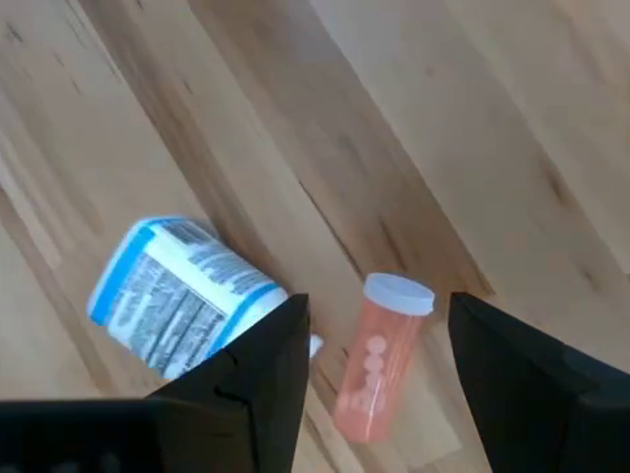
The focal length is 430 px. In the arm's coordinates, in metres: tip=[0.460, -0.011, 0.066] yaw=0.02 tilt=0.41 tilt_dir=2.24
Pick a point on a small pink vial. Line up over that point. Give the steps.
Small pink vial: pixel (376, 355)
Spot straight below the gripper: (413, 276)
Error right in the image ≈ -0.014 m
Error up in the image ≈ -0.031 m
Image right, in the arm's axes = (cos(yaw), sin(yaw)) = (cos(0.02), sin(0.02)) = (1.000, 0.020)
Image up, in the arm's axes = (-sin(yaw), cos(yaw)) = (-0.020, 1.000)
Move = error right · image right + error up · image up = -0.014 · (1.000, 0.020) + (-0.031) · (-0.020, 1.000) = (-0.013, -0.031) m
New position = tip + move = (0.460, -0.011) + (-0.013, -0.031) = (0.447, -0.042) m
Length of the move = √((-0.013)² + (-0.031)²) = 0.034 m
Lined up already (within 0.02 m)? 0.034 ≥ 0.02, so no
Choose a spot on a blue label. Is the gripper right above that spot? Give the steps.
Blue label: pixel (180, 296)
Spot straight below the gripper: (413, 276)
Error right in the image ≈ -0.079 m
Error up in the image ≈ -0.004 m
Image right, in the arm's axes = (cos(yaw), sin(yaw)) = (cos(0.02), sin(0.02)) = (1.000, 0.020)
Image up, in the arm's axes = (-sin(yaw), cos(yaw)) = (-0.020, 1.000)
Move = error right · image right + error up · image up = -0.079 · (1.000, 0.020) + (-0.004) · (-0.020, 1.000) = (-0.079, -0.006) m
New position = tip + move = (0.460, -0.011) + (-0.079, -0.006) = (0.381, -0.017) m
Length of the move = √((-0.079)² + (-0.006)²) = 0.079 m
Lined up (within 0.02 m)? 0.079 ≥ 0.02, so no
